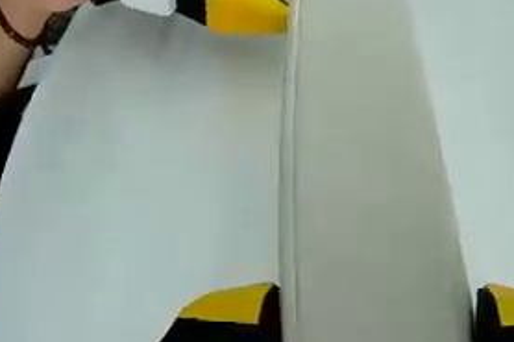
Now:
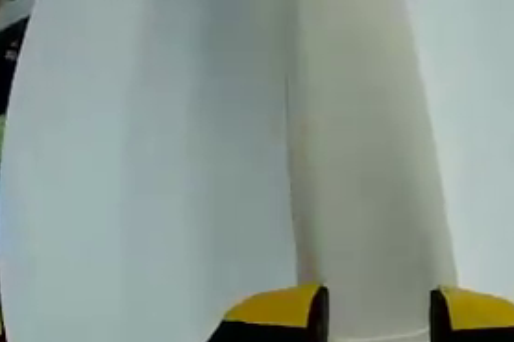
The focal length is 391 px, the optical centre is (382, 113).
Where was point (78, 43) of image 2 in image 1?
[73, 134]
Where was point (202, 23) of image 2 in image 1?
[208, 138]
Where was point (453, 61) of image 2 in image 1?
[509, 212]
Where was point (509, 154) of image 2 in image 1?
out of view
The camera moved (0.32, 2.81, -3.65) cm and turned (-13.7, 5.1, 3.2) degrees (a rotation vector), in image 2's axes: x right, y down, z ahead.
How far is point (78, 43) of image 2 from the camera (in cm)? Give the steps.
Match in image 1: (73, 134)
Lens distortion: too large to triangulate
Depth by eye ≈ 19.1 cm
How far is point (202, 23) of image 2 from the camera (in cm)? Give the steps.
Match in image 1: (208, 138)
Lens distortion: too large to triangulate
Depth by eye ≈ 20.1 cm
